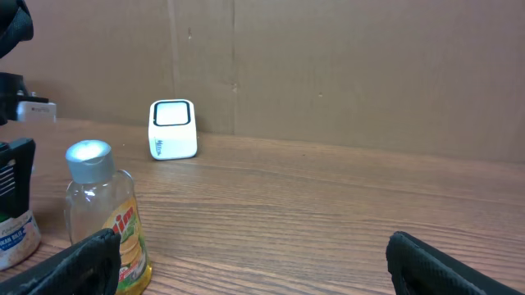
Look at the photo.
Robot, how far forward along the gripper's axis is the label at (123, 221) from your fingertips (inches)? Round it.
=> 4 in.
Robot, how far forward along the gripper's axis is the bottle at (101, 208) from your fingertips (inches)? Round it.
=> 4 in.
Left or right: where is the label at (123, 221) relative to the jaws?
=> Left.
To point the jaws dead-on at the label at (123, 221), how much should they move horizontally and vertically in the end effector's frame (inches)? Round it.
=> 5 in to the left, 3 in down.
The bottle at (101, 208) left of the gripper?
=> Yes.
